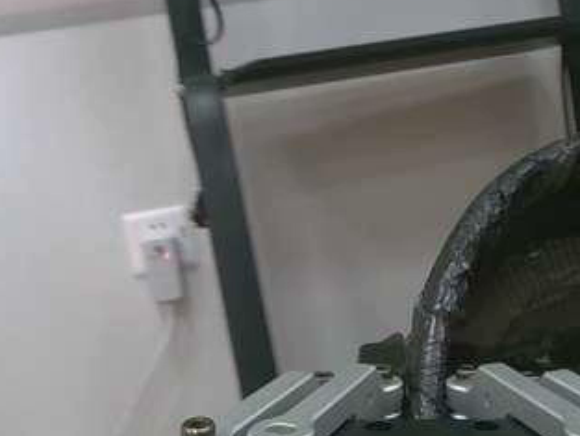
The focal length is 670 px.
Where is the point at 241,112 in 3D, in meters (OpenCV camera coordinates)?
(-0.058, -0.131, 0.834)

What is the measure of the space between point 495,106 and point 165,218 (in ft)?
1.461

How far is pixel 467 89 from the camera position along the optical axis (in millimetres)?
861

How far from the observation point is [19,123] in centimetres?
80.5

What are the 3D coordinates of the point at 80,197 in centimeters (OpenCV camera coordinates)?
(-24.4, -2.6, 82.5)

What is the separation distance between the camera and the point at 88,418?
861 millimetres

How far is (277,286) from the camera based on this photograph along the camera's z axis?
871 millimetres

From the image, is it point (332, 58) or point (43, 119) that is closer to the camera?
point (332, 58)

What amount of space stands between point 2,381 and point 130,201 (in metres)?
0.257

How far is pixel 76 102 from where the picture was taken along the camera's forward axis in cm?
80.9

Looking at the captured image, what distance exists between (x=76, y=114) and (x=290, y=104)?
9.83 inches

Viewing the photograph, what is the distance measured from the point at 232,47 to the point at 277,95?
0.079m

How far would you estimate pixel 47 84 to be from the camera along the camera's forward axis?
0.802 meters

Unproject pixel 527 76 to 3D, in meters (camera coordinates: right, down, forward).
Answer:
(0.317, -0.189, 0.868)

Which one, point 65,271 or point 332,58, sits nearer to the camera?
point 332,58

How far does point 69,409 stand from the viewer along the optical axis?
2.814ft

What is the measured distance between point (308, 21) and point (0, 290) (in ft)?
1.584

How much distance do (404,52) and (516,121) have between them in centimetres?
31.3

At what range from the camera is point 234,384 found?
2.875ft

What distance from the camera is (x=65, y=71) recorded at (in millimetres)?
802

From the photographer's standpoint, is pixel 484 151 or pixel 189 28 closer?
pixel 189 28
